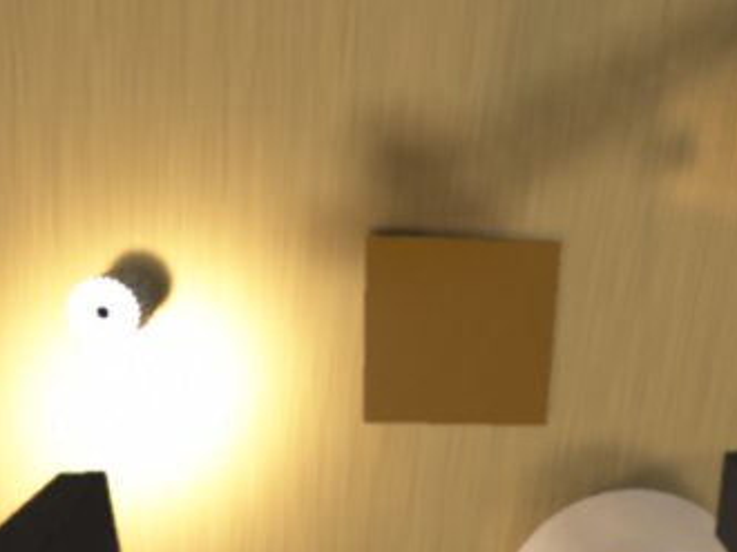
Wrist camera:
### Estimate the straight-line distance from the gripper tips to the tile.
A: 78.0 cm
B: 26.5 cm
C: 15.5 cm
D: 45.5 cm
C

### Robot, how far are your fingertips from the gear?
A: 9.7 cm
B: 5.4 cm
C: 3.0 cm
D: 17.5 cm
D

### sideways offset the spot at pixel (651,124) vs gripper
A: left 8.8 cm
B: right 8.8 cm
B

